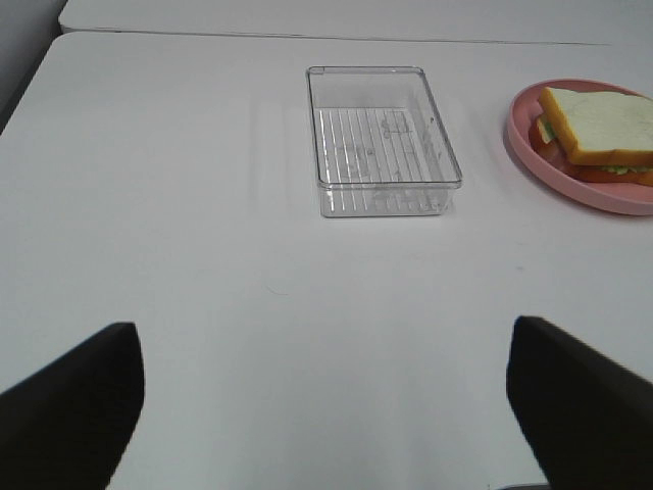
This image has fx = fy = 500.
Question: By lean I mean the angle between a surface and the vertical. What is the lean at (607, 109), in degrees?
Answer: 89

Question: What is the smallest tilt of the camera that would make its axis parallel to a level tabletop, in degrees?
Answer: 51

